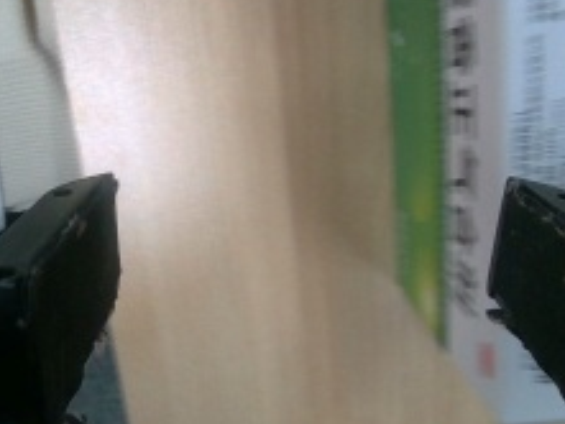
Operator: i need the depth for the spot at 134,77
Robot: About 20.4 centimetres from the camera.
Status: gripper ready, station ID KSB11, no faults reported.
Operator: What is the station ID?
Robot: KSB11
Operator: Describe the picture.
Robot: A blurry close-up shows two black gripper fingers over a pale wood-grain surface, with a green and white printed item on the right and a cream textured item at the upper left.
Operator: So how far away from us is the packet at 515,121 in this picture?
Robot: Close to 12.6 centimetres.
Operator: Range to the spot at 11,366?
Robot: 6.7 centimetres.
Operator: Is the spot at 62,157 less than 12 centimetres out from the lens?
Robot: No
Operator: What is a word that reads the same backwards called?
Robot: It is called a palindrome.
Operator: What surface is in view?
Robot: A pale wood-grain surface
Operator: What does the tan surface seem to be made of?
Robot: Light wood or wood-effect board
